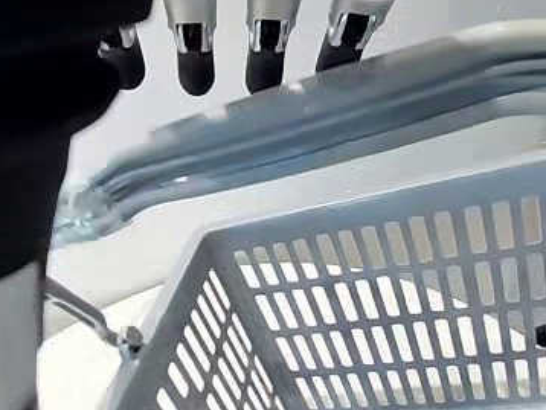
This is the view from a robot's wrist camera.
The grey handle at (403, 99) and point (150, 166) sit about 7.3 centimeters from each other.
Of point (414, 377) and the grey handle at (403, 99), the lower depth value goes to the grey handle at (403, 99).
Relative to the camera, point (424, 279) sits at a depth of 31.5 centimeters.
